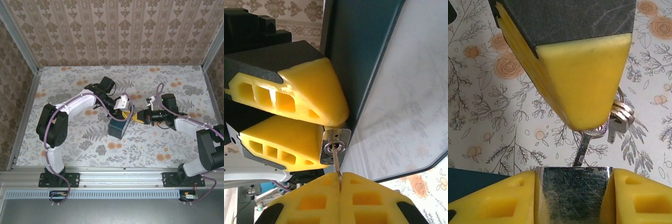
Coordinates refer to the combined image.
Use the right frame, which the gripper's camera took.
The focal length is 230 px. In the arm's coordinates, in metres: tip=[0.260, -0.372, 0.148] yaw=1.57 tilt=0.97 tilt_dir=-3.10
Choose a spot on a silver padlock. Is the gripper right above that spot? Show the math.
Silver padlock: pixel (575, 195)
Where the gripper would land: (574, 182)
Offset right in the image ≈ 0.001 m
Offset up in the image ≈ -0.006 m
Image right, in the arm's axes = (cos(yaw), sin(yaw)) = (cos(1.57), sin(1.57)) = (0.001, 1.000)
Image up, in the arm's axes = (-sin(yaw), cos(yaw)) = (-1.000, 0.001)
Move = offset right × image right + offset up × image up = 0.001 × (0.001, 1.000) + (-0.006) × (-1.000, 0.001) = (0.006, 0.001) m
New position = tip + move = (0.260, -0.372) + (0.006, 0.001) = (0.266, -0.371) m
Distance to move = √(0.006² + 0.001²) = 0.006 m
Lined up (within 0.02 m)? 0.006 < 0.02, so yes
